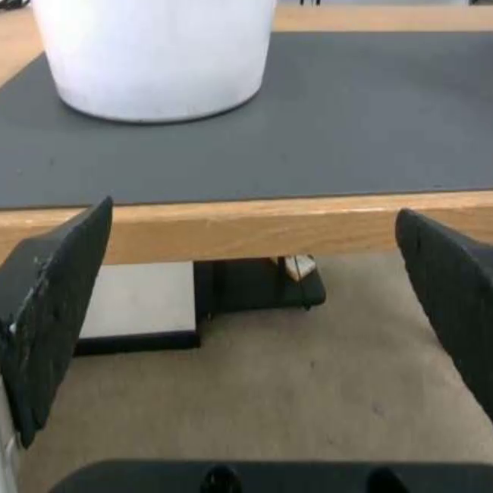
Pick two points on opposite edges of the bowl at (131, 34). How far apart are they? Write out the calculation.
Actual size ≈ 18.6 cm
Endpoints: (40, 34), (270, 34)
Apparent size = 270 − 40 = 230 px
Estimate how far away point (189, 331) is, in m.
1.151
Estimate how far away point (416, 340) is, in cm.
118.8
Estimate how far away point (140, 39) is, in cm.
25.5
